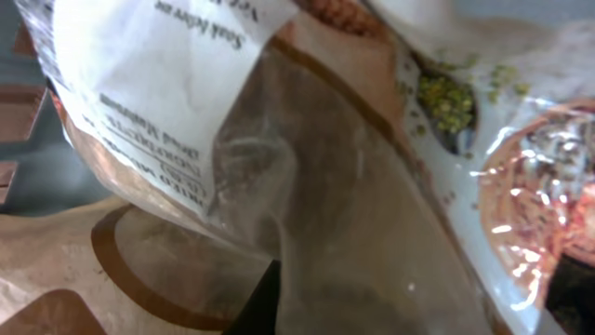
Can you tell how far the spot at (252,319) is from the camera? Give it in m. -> about 0.059m
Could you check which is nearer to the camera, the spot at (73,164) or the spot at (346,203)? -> the spot at (346,203)
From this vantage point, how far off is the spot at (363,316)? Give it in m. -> about 0.071m
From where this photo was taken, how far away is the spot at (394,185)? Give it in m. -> about 0.068m
